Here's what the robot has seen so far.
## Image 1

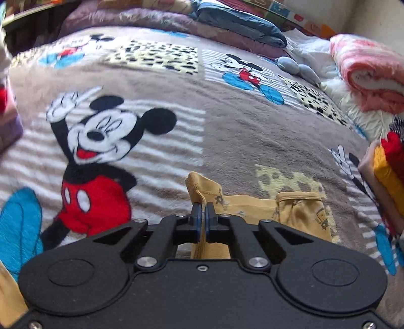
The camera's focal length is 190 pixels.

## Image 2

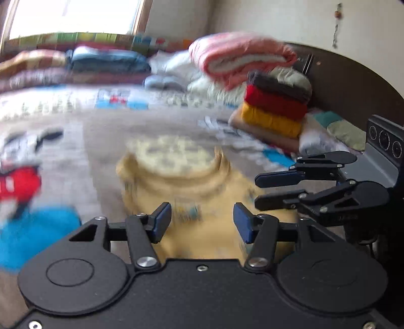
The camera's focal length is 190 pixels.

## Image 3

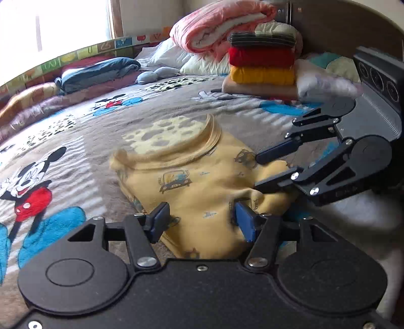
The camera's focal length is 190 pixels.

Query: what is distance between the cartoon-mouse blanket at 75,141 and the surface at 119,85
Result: about 856 millimetres
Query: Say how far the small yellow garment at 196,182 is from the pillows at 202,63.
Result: about 952 millimetres
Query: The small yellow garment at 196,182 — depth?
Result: about 182 millimetres
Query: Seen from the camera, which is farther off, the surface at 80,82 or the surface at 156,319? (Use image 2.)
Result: the surface at 80,82
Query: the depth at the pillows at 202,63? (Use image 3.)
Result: about 946 millimetres
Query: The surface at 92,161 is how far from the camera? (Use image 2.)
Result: about 248 millimetres
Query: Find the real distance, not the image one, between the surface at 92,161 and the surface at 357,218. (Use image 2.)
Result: about 337 millimetres
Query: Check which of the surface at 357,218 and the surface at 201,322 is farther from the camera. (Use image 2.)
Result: the surface at 357,218
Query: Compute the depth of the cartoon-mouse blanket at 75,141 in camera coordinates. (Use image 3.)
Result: about 370 millimetres
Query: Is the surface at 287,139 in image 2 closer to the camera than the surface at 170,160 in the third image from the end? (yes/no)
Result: no
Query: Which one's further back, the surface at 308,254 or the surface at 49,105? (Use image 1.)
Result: the surface at 49,105
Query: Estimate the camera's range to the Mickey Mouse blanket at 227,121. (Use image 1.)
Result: about 330 millimetres
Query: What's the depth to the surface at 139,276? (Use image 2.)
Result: about 54 millimetres
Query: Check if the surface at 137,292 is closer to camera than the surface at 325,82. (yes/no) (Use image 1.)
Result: yes
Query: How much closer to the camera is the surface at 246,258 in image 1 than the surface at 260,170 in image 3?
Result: 137 millimetres
